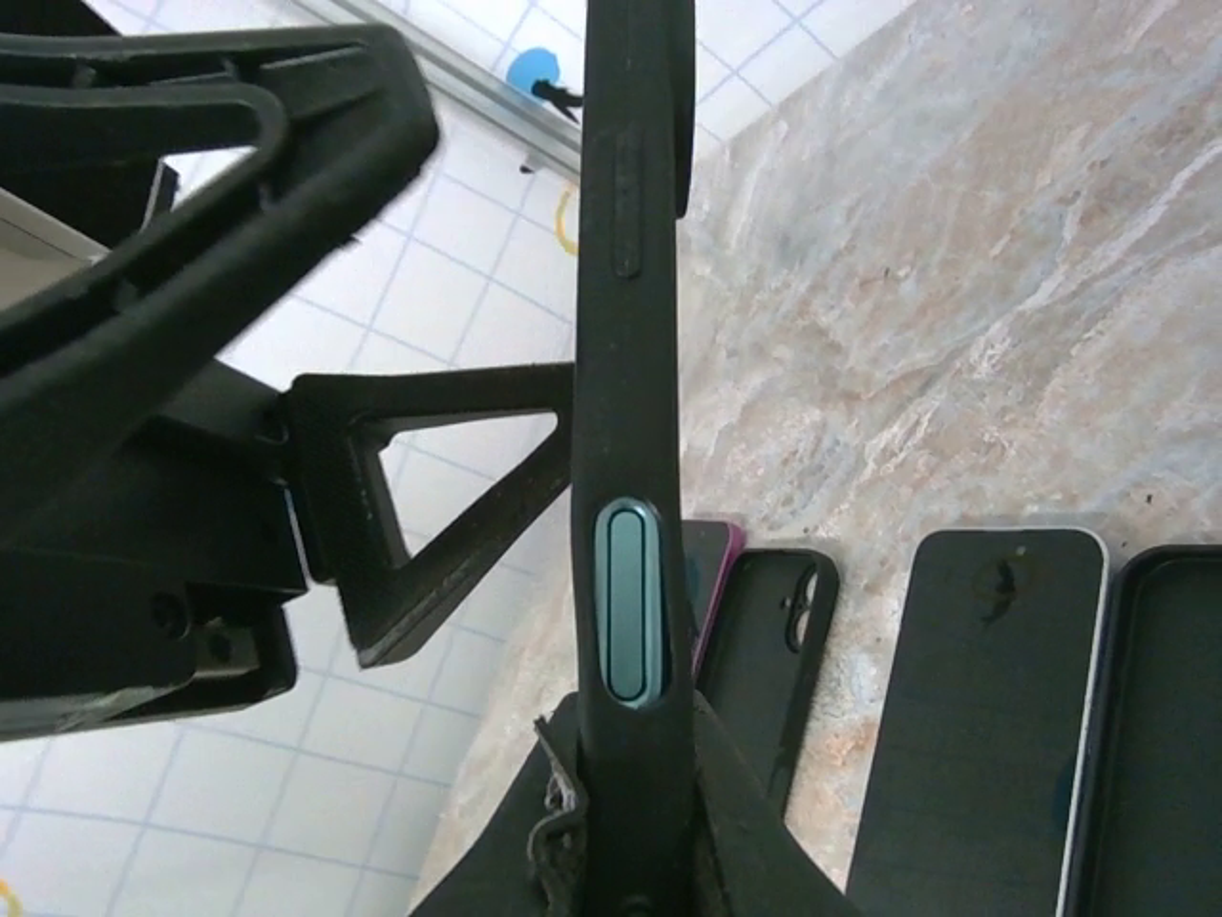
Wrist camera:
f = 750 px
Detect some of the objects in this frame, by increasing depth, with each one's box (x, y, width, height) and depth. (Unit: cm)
black phone case: [1065, 546, 157, 371]; 18.2 cm
black smartphone: [848, 529, 259, 388]; 21.9 cm
black phone case: [697, 550, 143, 262]; 32.9 cm
black smartphone: [682, 520, 63, 151]; 39.0 cm

